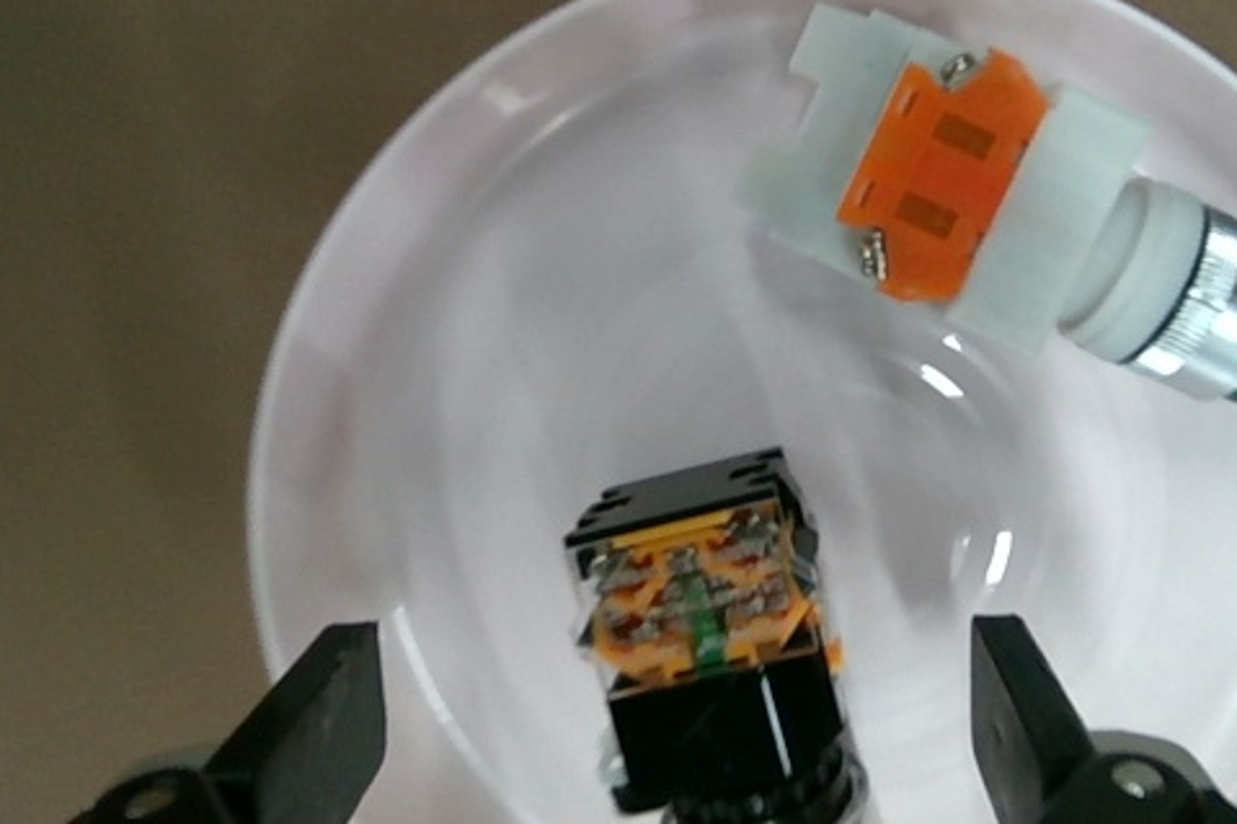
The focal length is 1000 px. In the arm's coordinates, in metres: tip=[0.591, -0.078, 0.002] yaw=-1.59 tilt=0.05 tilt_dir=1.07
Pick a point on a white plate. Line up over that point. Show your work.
White plate: pixel (543, 313)
Spot straight below the gripper: (676, 636)
Offset right in the picture: about -0.022 m
Offset up in the picture: about 0.053 m
Picture right, in the arm's axes = (cos(yaw), sin(yaw)) = (cos(-1.59), sin(-1.59)) = (-0.019, -1.000)
Picture up, in the arm's axes = (-sin(yaw), cos(yaw)) = (1.000, -0.019)
Move = offset right * picture right + offset up * picture up = -0.022 * (-0.019, -1.000) + 0.053 * (1.000, -0.019) = (0.053, 0.021) m
Goal = tip + move = (0.591, -0.078) + (0.053, 0.021) = (0.644, -0.057) m
Distance to move = sqrt(0.053^2 + 0.021^2) = 0.057 m
Lined up before the move (within 0.02 m)? 0.057 >= 0.02, so no
